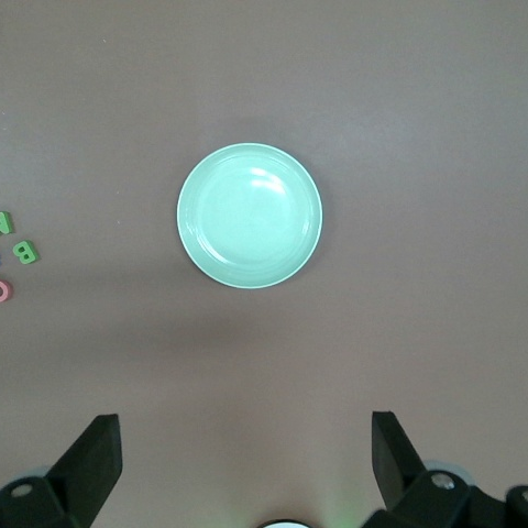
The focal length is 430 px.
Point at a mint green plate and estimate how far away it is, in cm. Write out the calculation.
Location: (248, 211)
Edge pixels: (177, 215), (321, 215)
Apparent span = 321 - 177 = 144 px
Real span ≈ 19.8 cm
Depth = focal length × real span / apparent span = 430 × 19.8 / 144 = 59.1 cm
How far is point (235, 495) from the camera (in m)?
0.679
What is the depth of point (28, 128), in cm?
58.4
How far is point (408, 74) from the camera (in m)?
0.574
